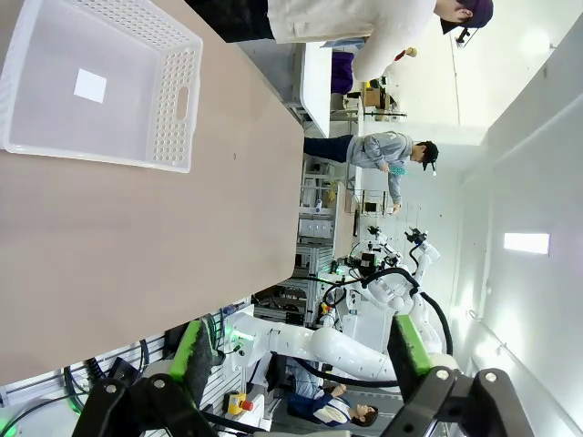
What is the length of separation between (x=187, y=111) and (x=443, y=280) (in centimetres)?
494.0

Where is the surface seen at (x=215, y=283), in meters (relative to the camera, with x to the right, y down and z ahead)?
(-0.166, 0.133, 0.703)

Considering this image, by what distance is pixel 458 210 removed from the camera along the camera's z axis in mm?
4533

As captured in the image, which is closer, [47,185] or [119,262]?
[47,185]

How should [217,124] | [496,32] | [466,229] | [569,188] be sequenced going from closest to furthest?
[217,124] < [569,188] < [496,32] < [466,229]

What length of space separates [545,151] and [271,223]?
2581 mm

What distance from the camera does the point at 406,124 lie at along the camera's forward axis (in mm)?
4043

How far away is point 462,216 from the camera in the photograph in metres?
4.52

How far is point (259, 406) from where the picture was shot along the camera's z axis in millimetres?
1234

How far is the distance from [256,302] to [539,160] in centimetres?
279.9

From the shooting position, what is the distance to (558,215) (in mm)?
1948

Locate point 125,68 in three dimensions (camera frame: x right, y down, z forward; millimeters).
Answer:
(-236, -220, 392)

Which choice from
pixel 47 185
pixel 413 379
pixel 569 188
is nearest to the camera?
pixel 413 379

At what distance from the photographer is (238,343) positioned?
3.530 ft

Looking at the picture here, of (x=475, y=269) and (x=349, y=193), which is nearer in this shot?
(x=349, y=193)

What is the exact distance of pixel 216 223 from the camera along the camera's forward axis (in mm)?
689

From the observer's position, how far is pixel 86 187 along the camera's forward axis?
36.0cm

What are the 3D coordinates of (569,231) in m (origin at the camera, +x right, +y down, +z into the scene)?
(2.021, 0.062, 1.780)

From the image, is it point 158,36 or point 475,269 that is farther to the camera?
point 475,269

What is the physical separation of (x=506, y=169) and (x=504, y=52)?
66.33 inches

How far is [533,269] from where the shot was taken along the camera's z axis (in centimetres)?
230.6

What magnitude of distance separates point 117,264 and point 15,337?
18.9 cm

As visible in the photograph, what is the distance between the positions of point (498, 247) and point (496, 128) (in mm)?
1416
